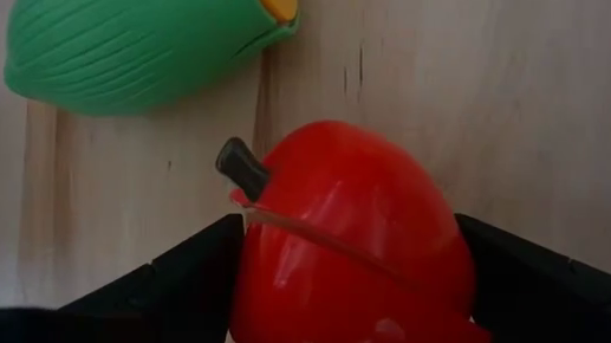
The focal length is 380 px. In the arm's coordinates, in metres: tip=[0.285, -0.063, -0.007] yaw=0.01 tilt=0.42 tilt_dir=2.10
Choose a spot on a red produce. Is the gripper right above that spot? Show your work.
Red produce: pixel (353, 266)
Spot straight below the gripper: (348, 236)
Offset right in the image ≈ 0.006 m
Offset up in the image ≈ 0.001 m
Image right, in the arm's axes = (cos(yaw), sin(yaw)) = (cos(0.01), sin(0.01)) = (1.000, 0.010)
Image up, in the arm's axes = (-sin(yaw), cos(yaw)) = (-0.010, 1.000)
Move = offset right × image right + offset up × image up = 0.006 × (1.000, 0.010) + 0.001 × (-0.010, 1.000) = (0.006, 0.001) m
Target = tip + move = (0.285, -0.063) + (0.006, 0.001) = (0.291, -0.062) m
Distance to move = √(0.006² + 0.001²) = 0.006 m
Lined up (within 0.02 m)? 0.006 < 0.02, so yes
